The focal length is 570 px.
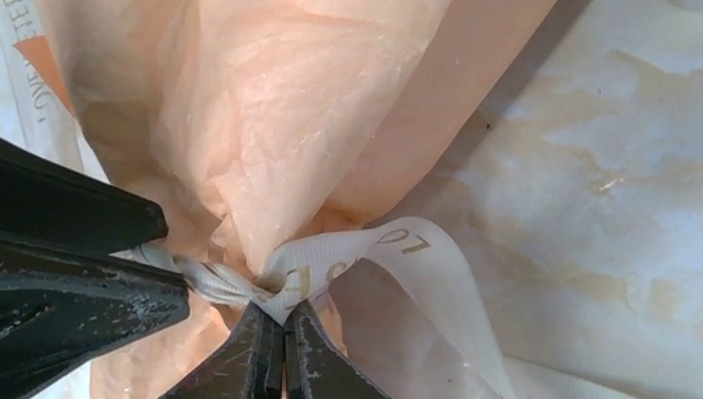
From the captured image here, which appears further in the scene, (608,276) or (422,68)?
(608,276)

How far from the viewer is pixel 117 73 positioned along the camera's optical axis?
0.141 metres

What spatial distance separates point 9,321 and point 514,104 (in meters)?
0.144

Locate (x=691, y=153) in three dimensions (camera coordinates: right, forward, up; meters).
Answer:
(0.086, 0.153, 0.012)

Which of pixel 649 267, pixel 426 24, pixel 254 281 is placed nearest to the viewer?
pixel 426 24

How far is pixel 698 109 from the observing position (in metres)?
0.153

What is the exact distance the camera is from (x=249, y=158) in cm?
12.5

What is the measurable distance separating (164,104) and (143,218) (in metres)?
0.032

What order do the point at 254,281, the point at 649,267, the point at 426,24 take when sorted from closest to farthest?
the point at 426,24 → the point at 254,281 → the point at 649,267

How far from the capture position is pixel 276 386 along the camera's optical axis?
10.0cm

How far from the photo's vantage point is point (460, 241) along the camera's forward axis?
18.2 cm

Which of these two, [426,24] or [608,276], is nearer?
[426,24]

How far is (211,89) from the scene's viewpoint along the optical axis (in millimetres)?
128

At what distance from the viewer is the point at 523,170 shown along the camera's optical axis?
0.173 meters

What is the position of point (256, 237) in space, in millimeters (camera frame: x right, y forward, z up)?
(-22, 128, -9)

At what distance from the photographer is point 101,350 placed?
0.136 metres

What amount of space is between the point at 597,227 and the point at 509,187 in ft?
0.086

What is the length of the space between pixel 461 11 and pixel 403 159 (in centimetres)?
3.7

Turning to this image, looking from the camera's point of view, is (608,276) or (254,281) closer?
(254,281)

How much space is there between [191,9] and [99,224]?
0.204 ft

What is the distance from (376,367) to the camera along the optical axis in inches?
7.70

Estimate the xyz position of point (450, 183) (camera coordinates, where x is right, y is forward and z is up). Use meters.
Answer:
(0.030, 0.182, 0.005)

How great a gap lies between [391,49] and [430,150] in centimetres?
4.2
